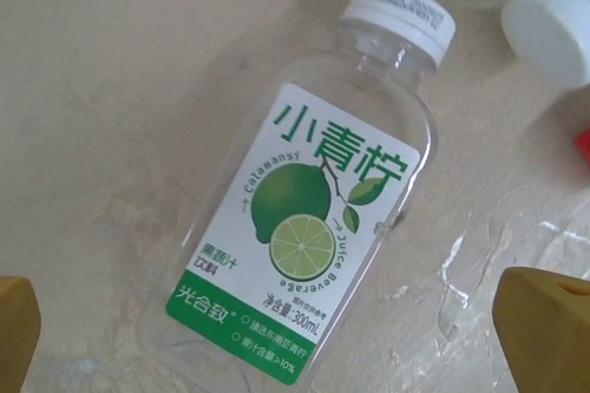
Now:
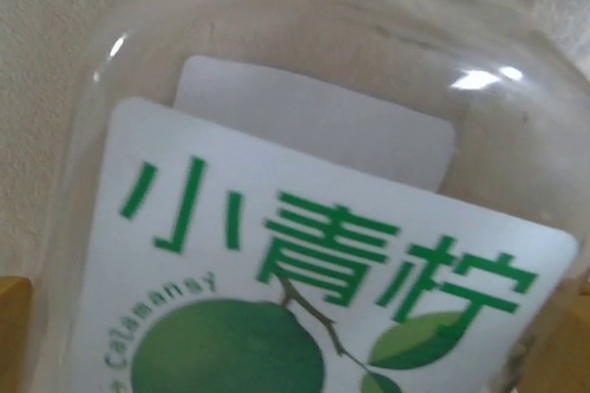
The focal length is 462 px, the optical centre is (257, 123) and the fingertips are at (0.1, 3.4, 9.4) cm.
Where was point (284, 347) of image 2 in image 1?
[317, 189]
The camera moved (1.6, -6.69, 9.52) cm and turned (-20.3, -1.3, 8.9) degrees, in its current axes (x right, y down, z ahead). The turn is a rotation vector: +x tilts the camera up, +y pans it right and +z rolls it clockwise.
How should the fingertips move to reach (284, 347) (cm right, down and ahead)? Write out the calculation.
In image 1: (317, 189)
Lens distortion: small
Without the rotation = (317, 189) rotated by (20.3, 1.3, -8.9) degrees = (326, 13)
Parallax in y = 13 - 347 = -334 px
Pixels from centre = 13 - 123 = -110 px
Depth = (focal length * move down - pixels from centre * move ahead) / parallax = (462 * (-6.69) - (-110) * 9.52) / (-334) = (-3090.78 - (-1047.2)) / (-334) = -2043.58 / (-334) = 6.1 cm
Right of the camera = (x - centre x) * depth / focal length = (284 - 257) * 6.1 / 462 = 0.4 cm
Down from the camera = (y - centre y) * depth / focal length = (347 - 123) * 6.1 / 462 = 3.0 cm
Offset = (right, down, depth) - fingertips = (0.4, 3.0, 6.1) - (0.1, 3.4, 9.4) = (0.3, -0.4, -3.3) cm
If I closed now, would that point be between the fingertips? no
